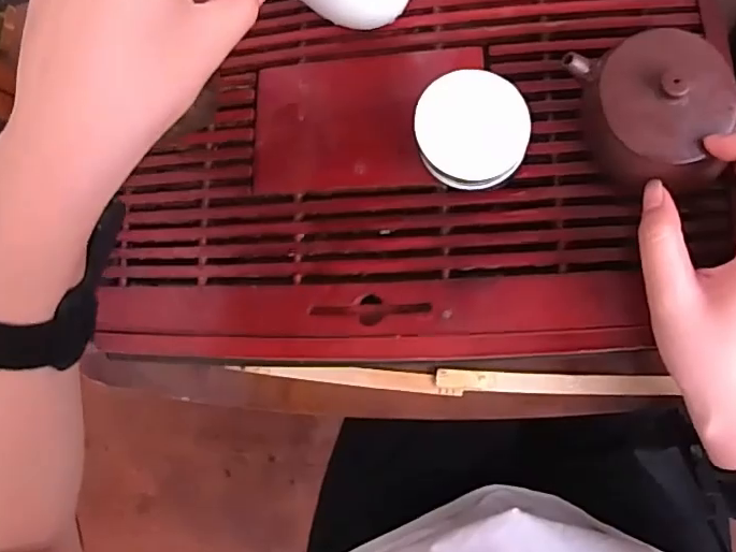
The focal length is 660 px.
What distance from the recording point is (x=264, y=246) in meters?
0.39

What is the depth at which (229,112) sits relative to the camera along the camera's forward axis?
0.40m

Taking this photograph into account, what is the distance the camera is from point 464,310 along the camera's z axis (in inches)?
13.79

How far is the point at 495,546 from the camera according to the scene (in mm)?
384

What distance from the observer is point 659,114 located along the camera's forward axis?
0.892 ft

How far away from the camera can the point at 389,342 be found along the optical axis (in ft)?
1.18

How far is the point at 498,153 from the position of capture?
29.1 centimetres

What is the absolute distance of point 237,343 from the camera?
392 mm

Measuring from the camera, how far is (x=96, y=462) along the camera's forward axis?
118.5cm

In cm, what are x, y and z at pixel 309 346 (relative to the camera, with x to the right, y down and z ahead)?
(-3.4, 4.1, 37.8)
